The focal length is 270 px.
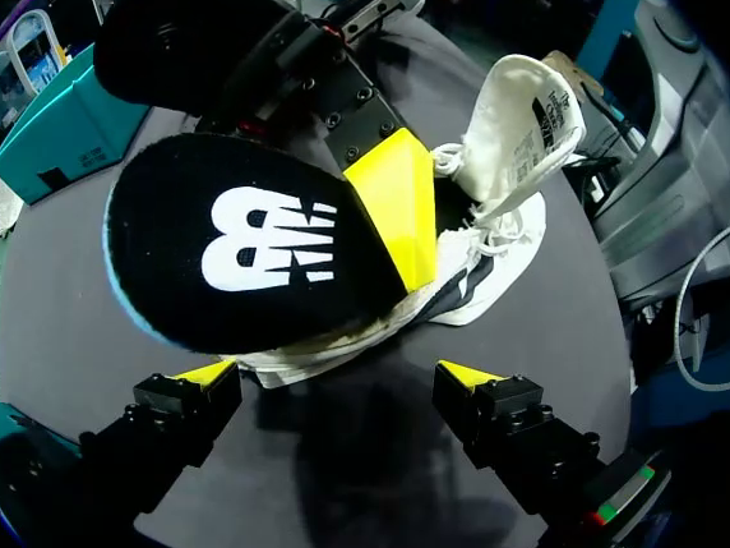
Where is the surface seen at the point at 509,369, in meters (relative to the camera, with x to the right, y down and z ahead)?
(0.124, 0.081, 0.196)

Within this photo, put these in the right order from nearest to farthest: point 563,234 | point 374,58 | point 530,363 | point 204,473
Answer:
point 204,473 < point 530,363 < point 563,234 < point 374,58

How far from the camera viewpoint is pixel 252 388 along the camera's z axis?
16.9cm

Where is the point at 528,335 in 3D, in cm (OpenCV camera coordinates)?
(15.0, 5.6, 20.9)

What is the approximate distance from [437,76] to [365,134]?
0.416 meters

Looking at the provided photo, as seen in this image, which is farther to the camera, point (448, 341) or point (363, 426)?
point (448, 341)

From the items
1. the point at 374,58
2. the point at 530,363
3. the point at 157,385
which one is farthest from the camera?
the point at 374,58

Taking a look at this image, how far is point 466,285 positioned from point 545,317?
0.454 ft

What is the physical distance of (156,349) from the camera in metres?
0.165

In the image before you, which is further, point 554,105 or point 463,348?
point 463,348

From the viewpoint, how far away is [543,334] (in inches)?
8.32

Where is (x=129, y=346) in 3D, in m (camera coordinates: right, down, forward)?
(-0.201, 0.065, 0.160)

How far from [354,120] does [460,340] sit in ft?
0.587

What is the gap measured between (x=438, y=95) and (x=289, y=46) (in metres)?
0.342

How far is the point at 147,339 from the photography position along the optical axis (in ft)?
0.545

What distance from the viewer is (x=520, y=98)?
9.1 centimetres

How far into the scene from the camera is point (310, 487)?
148 millimetres

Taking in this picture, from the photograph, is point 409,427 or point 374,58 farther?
point 374,58

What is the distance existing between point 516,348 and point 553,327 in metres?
0.055

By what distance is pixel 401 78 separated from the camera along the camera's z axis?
13.02 inches

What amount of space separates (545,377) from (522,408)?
19.0 centimetres

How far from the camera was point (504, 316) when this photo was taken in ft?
0.699

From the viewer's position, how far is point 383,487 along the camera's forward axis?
15.4 centimetres
